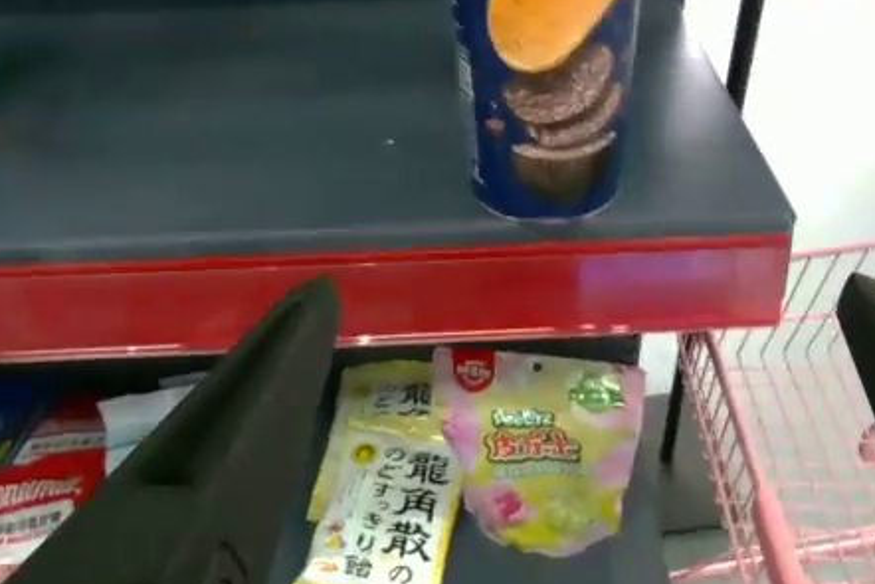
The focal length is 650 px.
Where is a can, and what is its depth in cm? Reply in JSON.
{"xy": [545, 12], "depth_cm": 20.2}
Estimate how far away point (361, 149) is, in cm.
30.9
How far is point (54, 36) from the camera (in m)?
0.432
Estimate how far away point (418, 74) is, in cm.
37.0
